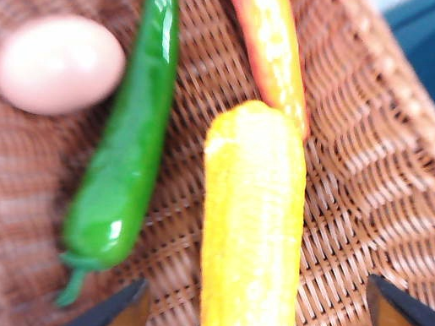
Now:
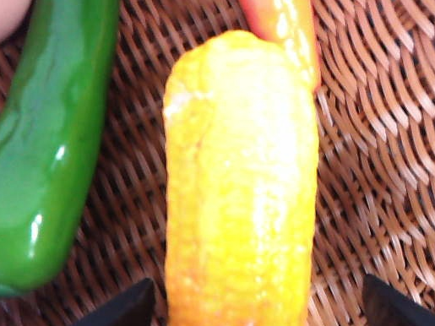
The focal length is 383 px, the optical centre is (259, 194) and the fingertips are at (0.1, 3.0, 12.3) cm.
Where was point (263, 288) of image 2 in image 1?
[267, 262]
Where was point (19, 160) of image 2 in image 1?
[111, 179]
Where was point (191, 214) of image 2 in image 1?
[221, 215]
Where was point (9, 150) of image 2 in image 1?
[105, 173]
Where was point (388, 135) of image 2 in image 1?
[356, 170]
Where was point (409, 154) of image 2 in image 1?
[370, 183]
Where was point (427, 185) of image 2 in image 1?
[384, 204]
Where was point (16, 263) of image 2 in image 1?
[104, 245]
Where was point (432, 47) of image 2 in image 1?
[380, 113]
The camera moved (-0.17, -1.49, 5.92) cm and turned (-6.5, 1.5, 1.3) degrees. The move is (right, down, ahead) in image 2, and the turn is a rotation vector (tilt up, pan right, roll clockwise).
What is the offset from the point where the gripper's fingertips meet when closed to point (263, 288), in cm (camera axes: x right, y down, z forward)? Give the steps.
Same point in image 1: (267, 262)
Lens distortion: small
Corrected for the turn = (267, 262) rotated by (6.5, -1.5, -1.3) degrees = (258, 218)
Parallax in y = 218 - 288 = -70 px
Pixels from centre = 218 - 194 = 24 px
Depth = (focal length * move down - pixels from centre * move ahead) / parallax = (383 * (-1.49) - 24 * 5.92) / (-70) = (-570.67 - 142.08) / (-70) = -712.75 / (-70) = 10.2 cm
Right of the camera = (x - centre x) * depth / focal length = (263 - 259) * 10.2 / 383 = 0.1 cm
Down from the camera = (y - centre y) * depth / focal length = (288 - 194) * 10.2 / 383 = 2.5 cm
From the fingertips = (right, down, depth) - fingertips = (0.1, 2.5, 10.2) - (0.1, 3.0, 12.3) = (0.0, -0.5, -2.1) cm
Would closing now pinch that exact spot? maybe
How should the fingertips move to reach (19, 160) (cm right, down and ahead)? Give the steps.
Same point in image 1: (111, 179)
Lens distortion: small
Corrected for the turn = (111, 179) rotated by (6.5, -1.5, -1.3) degrees = (97, 138)
Parallax in x = 97 - 19 = 78 px
Pixels from centre = 97 - 259 = -162 px
Depth = (focal length * move right - pixels from centre * move ahead) / parallax = (383 * (-0.17) - (-162) * 5.92) / 78 = (-65.11 - (-959.04)) / 78 = 893.93 / 78 = 11.5 cm
Right of the camera = (x - centre x) * depth / focal length = (19 - 259) * 11.5 / 383 = -7.2 cm
Down from the camera = (y - centre y) * depth / focal length = (160 - 194) * 11.5 / 383 = -1.0 cm
From the fingertips = (right, down, depth) - fingertips = (-7.2, -1.0, 11.5) - (0.1, 3.0, 12.3) = (-7.3, -4.0, -0.8) cm
Would closing now pinch that exact spot? no
